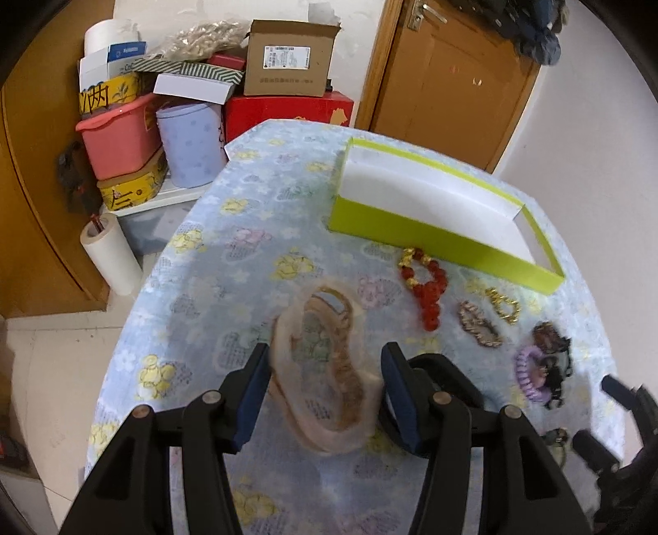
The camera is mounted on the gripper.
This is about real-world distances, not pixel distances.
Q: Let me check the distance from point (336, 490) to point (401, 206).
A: 251 millimeters.
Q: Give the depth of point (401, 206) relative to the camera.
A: 249 millimeters.
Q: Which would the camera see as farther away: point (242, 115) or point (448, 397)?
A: Point (242, 115).
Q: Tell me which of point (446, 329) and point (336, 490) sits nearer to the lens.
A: Point (336, 490).
